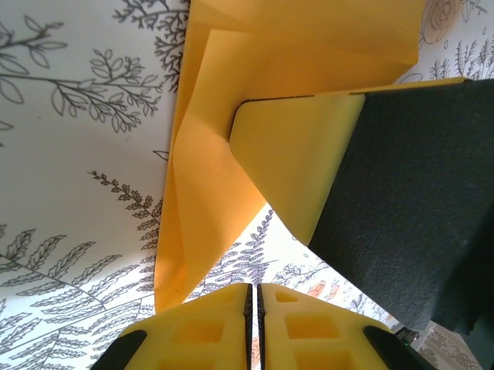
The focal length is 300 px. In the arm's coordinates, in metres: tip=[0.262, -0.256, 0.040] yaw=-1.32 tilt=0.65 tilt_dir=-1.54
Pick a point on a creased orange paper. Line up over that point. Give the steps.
Creased orange paper: pixel (252, 49)
Going straight down, the gripper lands at: (214, 250)
Error right in the picture ≈ 0.018 m
Error up in the picture ≈ 0.067 m
Picture right, in the arm's axes = (cos(yaw), sin(yaw)) = (cos(-1.32), sin(-1.32)) = (0.248, -0.969)
Picture up, in the arm's axes = (-sin(yaw), cos(yaw)) = (0.969, 0.248)
Move = error right × picture right + error up × picture up = 0.018 × (0.248, -0.969) + 0.067 × (0.969, 0.248) = (0.069, -0.001) m
Goal = tip + move = (0.262, -0.256) + (0.069, -0.001) = (0.331, -0.257) m
Length of the move = √(0.069² + (-0.001)²) = 0.069 m
Lined up to begin with (within 0.02 m)? 0.069 ≥ 0.02, so no
